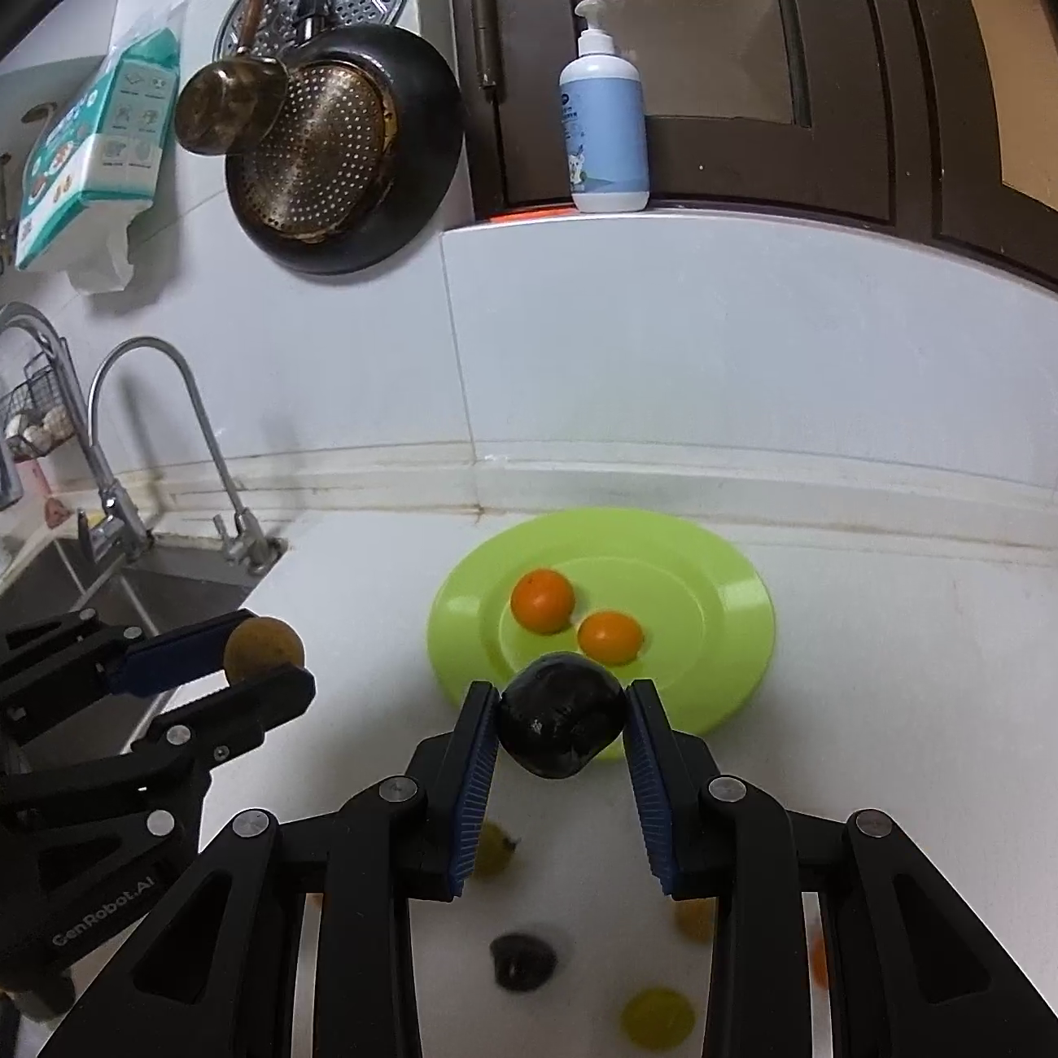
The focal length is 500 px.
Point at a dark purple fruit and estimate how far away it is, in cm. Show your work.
Location: (564, 706)
Opposite edges: (514, 758), (603, 669)
Span in the image = √((603 − 514)² + (758 − 669)²) = 126 px
Physical span ≈ 2.9 cm
Depth = focal length × physical span ÷ span in the image = 500 × 2.9 ÷ 126 = 11.5 cm
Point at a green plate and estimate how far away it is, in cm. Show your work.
Location: (700, 601)
Opposite edges: (437, 594), (774, 634)
Span in the image = √((774 − 437)² + (634 − 594)²) = 339 px
Physical span ≈ 22.3 cm
Depth = focal length × physical span ÷ span in the image = 500 × 22.3 ÷ 339 = 32.9 cm
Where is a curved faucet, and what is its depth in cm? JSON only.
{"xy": [248, 545], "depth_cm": 42.1}
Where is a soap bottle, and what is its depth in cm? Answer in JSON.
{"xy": [614, 130], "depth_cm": 25.4}
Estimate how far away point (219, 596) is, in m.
0.411
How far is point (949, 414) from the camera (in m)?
0.316
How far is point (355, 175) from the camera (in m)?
0.255
